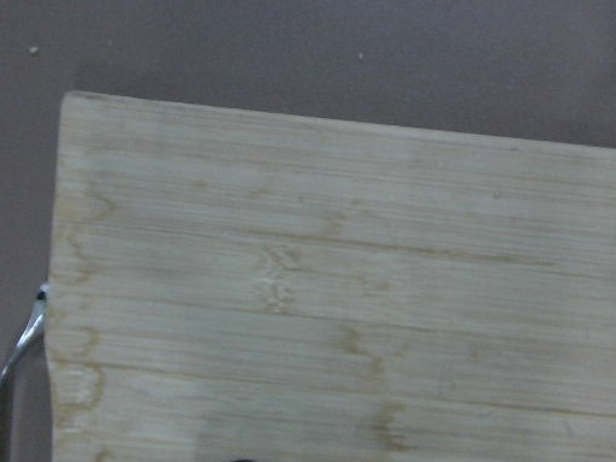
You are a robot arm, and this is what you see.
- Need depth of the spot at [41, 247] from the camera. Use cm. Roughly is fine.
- 20cm or so.
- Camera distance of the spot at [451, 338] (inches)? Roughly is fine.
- The depth is 7in.
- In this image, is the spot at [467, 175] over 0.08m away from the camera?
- yes
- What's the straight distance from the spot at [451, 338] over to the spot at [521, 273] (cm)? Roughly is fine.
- That's roughly 3cm.
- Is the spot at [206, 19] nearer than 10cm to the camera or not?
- no
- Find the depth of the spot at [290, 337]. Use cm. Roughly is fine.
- Approximately 18cm.
